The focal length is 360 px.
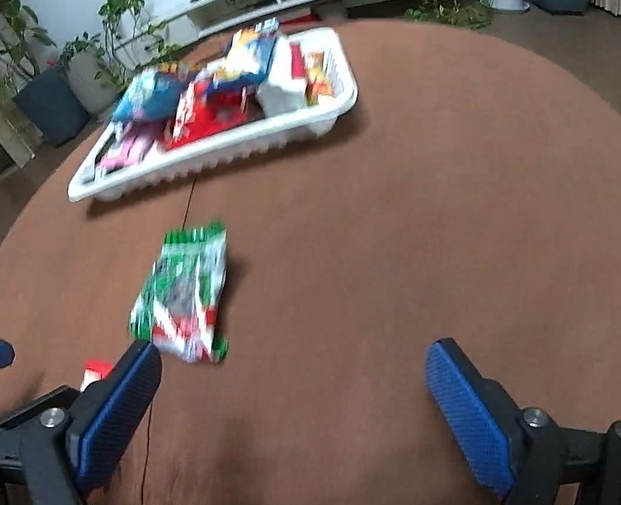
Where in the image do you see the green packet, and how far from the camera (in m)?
(182, 298), 0.184 m

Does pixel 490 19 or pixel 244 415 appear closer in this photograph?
pixel 244 415

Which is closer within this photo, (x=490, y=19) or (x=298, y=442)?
(x=298, y=442)

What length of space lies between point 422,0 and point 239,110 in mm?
2028

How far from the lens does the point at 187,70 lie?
0.300m

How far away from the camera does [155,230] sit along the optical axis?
0.824 ft

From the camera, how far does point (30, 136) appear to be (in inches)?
84.08

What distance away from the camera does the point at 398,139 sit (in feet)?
0.777

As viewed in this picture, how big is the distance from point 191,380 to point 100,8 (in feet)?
8.130

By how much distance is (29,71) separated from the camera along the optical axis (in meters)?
1.718

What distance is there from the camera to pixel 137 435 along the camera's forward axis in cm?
15.2

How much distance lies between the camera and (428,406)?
13.0cm

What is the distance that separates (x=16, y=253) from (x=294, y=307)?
350 millimetres

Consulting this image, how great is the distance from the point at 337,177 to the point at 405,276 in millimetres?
87

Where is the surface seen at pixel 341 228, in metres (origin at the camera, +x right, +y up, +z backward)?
(0.017, 0.013, -0.201)

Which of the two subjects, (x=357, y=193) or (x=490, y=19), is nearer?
(x=357, y=193)

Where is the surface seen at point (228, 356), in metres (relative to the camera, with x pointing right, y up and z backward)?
(-0.040, -0.052, -0.171)

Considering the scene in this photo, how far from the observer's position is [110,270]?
240 millimetres
